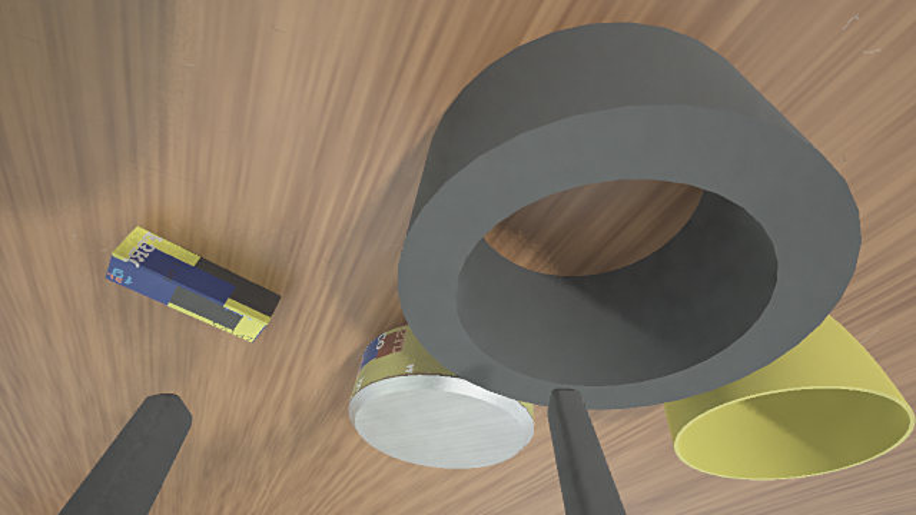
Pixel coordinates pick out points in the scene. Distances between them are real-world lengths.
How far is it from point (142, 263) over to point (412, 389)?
11.3 centimetres.

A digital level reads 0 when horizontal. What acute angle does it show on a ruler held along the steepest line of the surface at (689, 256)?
90°.

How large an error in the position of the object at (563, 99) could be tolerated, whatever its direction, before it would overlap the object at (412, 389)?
2.3 centimetres.

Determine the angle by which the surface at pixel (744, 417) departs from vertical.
8°.

